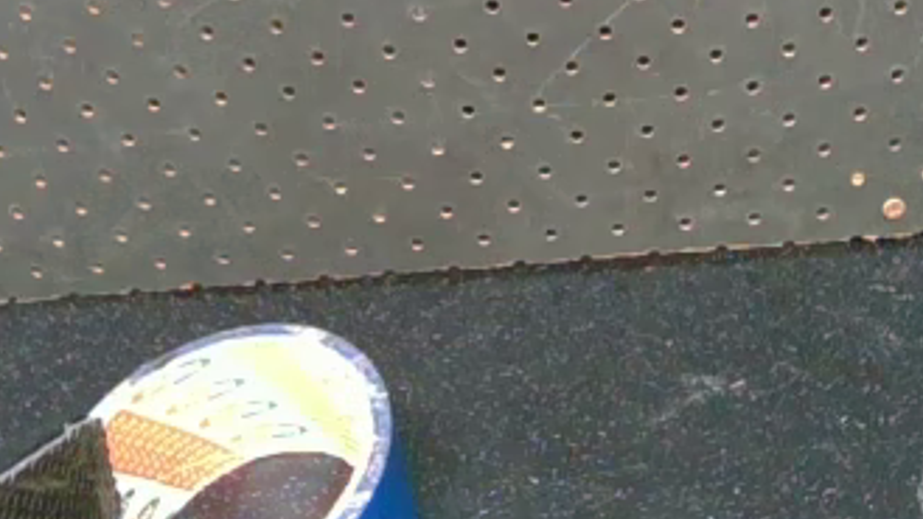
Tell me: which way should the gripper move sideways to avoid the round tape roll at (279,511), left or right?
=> right
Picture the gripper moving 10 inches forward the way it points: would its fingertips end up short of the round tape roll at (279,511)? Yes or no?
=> no
